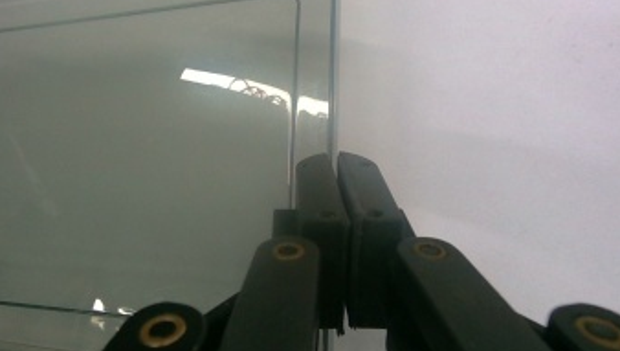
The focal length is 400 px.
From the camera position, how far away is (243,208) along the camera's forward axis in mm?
142

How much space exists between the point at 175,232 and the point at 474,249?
106 millimetres

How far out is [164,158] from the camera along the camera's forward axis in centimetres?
16.1

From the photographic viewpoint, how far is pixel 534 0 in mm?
150

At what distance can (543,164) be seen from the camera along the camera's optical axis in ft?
0.440

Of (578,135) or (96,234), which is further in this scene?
(96,234)

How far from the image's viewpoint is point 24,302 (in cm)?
16.1

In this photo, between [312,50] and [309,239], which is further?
[312,50]

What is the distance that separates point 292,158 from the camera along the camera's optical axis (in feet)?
0.460

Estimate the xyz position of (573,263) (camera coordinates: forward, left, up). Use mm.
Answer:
(125, -81, -27)

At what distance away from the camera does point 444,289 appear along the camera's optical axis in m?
0.063

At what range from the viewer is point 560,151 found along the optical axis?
134 millimetres

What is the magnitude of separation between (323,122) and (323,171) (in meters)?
0.045

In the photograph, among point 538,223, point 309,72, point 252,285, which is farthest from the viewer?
point 309,72

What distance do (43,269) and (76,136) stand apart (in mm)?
58

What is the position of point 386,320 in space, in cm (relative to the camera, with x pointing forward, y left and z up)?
(7.9, -1.5, -2.9)

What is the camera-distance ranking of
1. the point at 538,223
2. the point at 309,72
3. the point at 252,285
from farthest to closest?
the point at 309,72
the point at 538,223
the point at 252,285

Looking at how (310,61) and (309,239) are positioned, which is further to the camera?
(310,61)

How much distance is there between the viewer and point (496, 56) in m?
0.148

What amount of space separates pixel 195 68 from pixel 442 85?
0.100m

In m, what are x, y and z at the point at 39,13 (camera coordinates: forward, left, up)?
(0.188, 0.133, 0.079)

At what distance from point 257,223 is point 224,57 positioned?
0.240ft

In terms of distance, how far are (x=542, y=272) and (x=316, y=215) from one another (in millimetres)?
87
